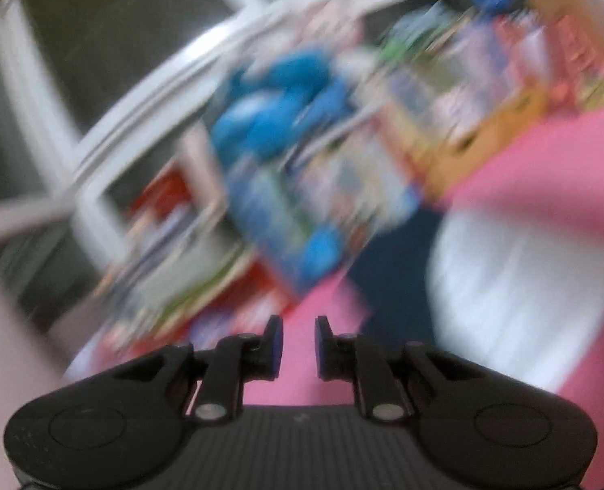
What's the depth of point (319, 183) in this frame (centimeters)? 57.5cm.
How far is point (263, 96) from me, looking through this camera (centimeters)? 54.2cm.
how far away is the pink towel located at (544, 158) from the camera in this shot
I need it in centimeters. 41.4cm.
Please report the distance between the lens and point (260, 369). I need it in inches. 3.5in.
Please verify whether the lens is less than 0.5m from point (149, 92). Nope.
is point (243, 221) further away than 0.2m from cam Yep.
